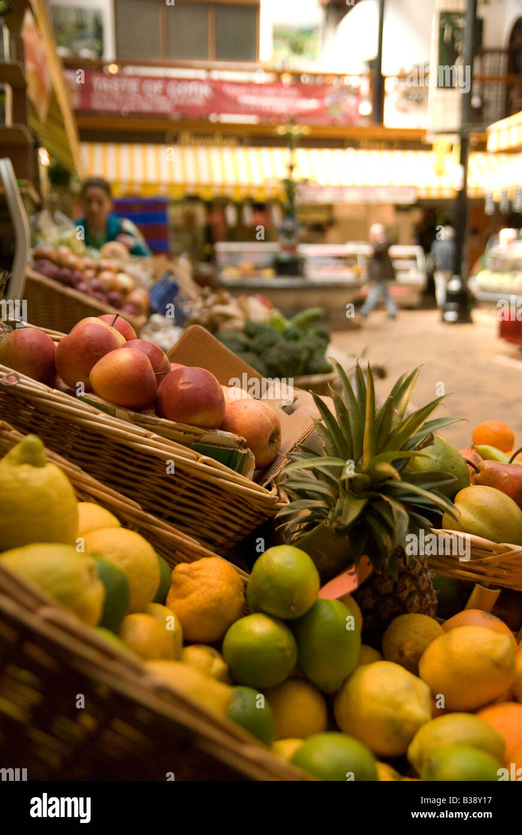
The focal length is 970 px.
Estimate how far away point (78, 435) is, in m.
0.88
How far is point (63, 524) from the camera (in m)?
0.73
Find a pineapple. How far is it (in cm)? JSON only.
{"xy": [369, 495], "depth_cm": 85.5}
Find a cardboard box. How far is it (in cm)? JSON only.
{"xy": [235, 370], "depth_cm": 116.9}
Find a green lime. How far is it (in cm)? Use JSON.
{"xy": [327, 644], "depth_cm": 78.5}
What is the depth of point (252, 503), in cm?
88.4
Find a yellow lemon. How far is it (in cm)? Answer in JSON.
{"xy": [383, 707], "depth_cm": 76.8}
